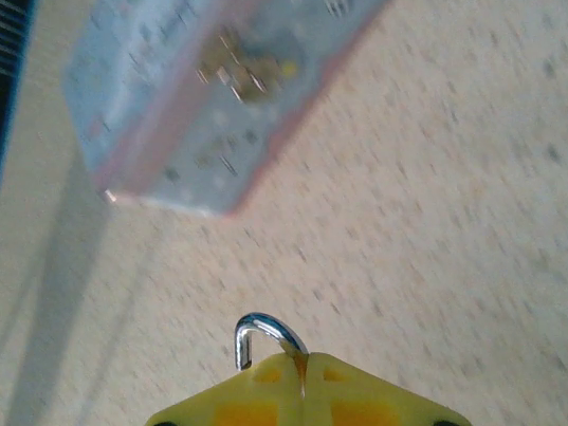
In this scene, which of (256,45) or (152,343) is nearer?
(256,45)

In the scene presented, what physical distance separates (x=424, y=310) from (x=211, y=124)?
0.122m

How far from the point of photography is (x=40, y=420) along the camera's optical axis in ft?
1.240

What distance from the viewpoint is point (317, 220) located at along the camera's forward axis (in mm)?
201

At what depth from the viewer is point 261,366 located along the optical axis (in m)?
0.082

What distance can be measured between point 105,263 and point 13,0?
624mm

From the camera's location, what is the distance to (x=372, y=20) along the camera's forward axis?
201mm

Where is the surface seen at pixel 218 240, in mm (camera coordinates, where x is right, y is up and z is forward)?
(-39, -17, 250)

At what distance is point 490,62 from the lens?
158 millimetres

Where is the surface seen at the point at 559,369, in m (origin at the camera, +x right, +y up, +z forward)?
(0.086, -0.049, 0.125)

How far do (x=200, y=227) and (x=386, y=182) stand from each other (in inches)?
5.20

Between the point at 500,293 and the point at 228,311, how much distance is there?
0.472ft

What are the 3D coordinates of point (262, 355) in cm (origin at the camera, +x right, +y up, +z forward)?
(-1.1, -7.4, 21.2)

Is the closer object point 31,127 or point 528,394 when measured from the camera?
point 528,394

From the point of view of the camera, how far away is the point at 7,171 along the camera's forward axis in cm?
60.6

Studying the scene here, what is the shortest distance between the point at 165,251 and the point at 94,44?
0.437 ft

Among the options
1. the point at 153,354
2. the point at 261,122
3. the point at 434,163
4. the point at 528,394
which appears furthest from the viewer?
the point at 153,354

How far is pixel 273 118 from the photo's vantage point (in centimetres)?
20.8

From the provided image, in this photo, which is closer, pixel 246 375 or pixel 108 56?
pixel 246 375

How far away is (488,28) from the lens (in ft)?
0.528

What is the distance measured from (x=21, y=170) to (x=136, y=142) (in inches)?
18.82

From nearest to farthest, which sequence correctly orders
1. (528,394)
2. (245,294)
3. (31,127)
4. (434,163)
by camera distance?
(528,394) < (434,163) < (245,294) < (31,127)

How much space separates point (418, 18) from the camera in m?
0.184
